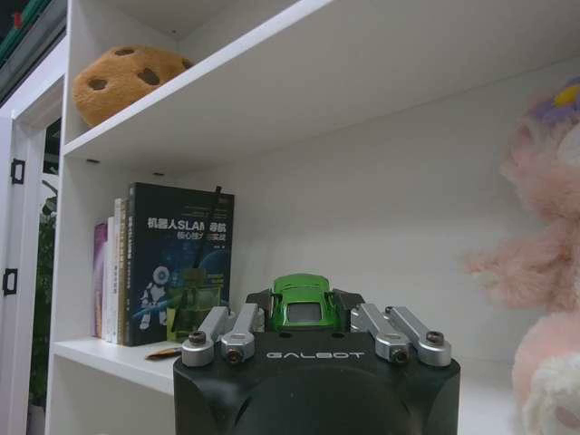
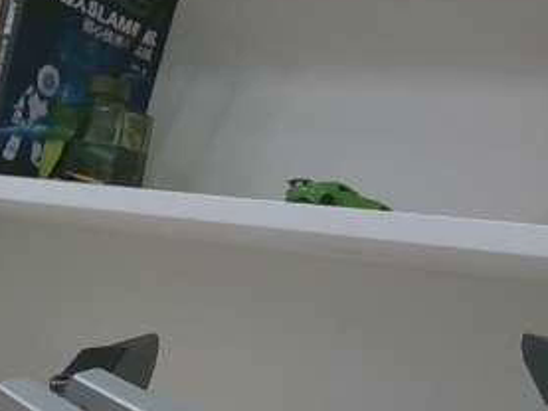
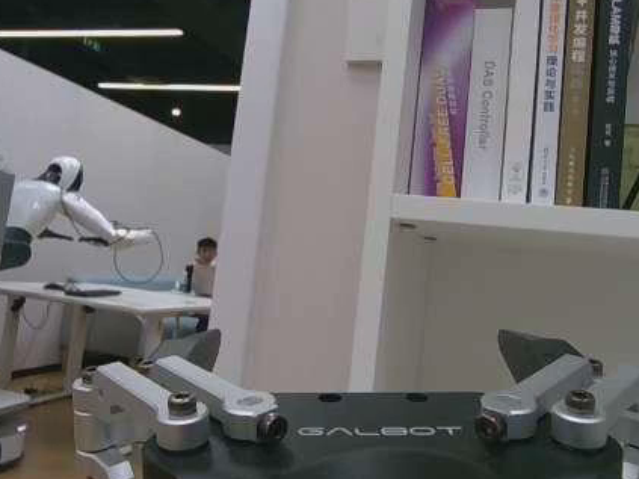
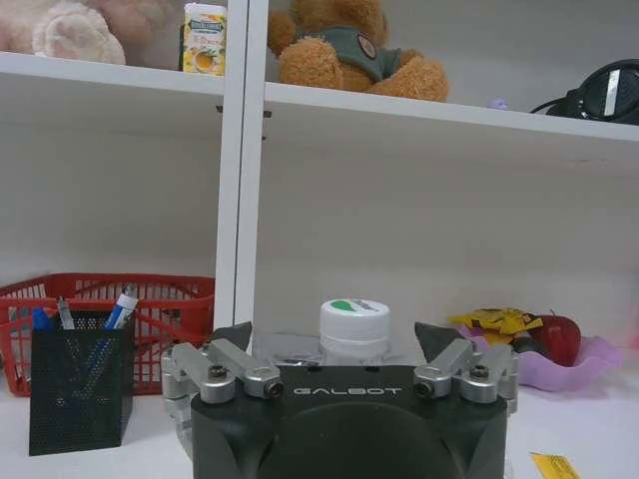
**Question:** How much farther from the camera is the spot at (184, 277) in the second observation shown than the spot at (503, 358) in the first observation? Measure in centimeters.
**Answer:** 38.4 centimetres.

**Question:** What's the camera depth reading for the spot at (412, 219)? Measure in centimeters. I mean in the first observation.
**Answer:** 48.5 centimetres.

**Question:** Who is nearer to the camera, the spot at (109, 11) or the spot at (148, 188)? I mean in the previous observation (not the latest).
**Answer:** The spot at (148, 188).

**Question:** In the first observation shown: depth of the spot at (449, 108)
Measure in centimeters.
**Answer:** 46.2 centimetres.

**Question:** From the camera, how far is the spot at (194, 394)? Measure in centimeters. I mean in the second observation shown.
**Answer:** 76.5 centimetres.

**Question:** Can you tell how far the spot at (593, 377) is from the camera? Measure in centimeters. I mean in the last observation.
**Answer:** 51.6 centimetres.

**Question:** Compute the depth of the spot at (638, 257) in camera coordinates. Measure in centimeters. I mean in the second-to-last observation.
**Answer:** 54.9 centimetres.

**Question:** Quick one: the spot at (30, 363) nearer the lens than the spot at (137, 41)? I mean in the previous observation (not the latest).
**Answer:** Yes.

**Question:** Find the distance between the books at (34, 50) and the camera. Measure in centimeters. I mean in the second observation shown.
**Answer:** 70.7 centimetres.

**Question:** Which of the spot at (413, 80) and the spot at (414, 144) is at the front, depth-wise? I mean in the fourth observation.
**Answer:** The spot at (413, 80).

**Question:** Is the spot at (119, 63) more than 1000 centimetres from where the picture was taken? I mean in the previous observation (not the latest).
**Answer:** No.

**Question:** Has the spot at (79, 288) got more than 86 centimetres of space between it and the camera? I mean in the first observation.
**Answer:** No.

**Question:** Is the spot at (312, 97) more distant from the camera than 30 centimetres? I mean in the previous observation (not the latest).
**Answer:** Yes.

